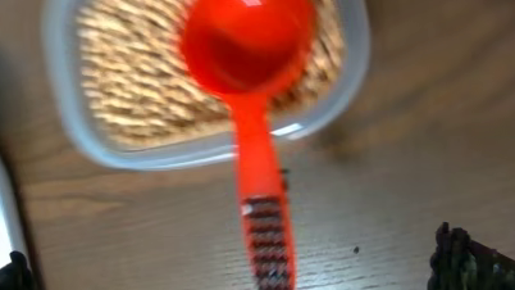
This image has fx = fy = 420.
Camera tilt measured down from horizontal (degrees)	71°
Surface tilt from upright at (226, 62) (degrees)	65°
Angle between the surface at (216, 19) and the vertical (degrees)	83°
